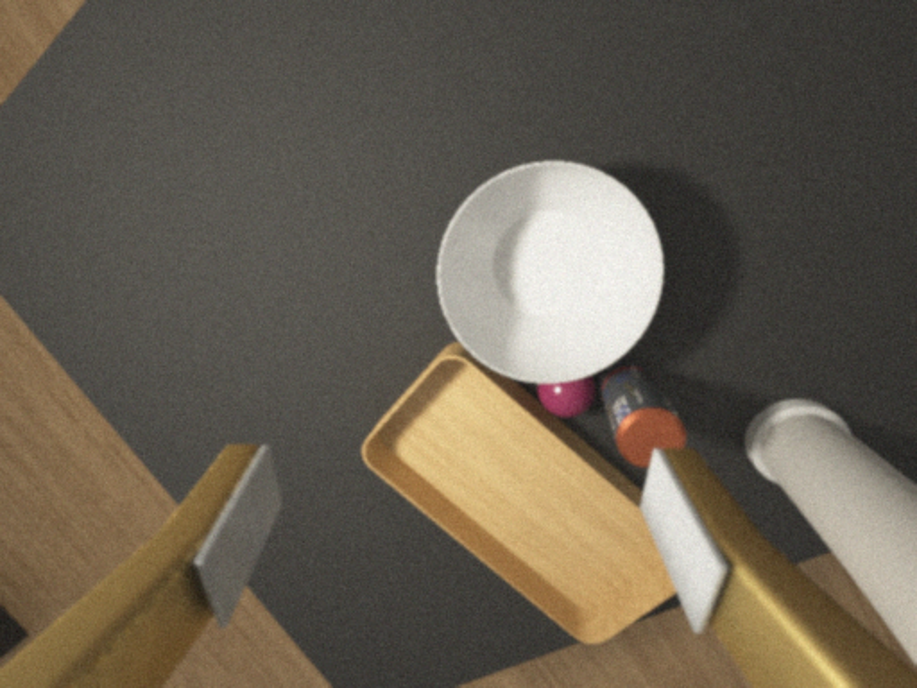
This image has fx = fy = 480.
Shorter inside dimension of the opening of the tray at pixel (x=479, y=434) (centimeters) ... 17
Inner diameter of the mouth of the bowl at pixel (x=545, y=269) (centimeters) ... 18
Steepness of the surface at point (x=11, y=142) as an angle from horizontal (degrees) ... 0
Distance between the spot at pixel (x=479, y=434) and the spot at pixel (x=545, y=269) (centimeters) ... 20
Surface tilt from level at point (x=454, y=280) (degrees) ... 73
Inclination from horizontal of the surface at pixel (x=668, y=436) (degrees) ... 1
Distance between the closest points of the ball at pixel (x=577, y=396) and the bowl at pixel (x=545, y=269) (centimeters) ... 2
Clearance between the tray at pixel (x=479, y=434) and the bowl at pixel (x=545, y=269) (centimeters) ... 3
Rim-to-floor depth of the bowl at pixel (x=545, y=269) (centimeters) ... 9
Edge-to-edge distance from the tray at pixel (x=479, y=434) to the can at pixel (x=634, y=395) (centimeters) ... 5
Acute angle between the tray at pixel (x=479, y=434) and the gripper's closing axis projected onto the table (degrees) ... 40
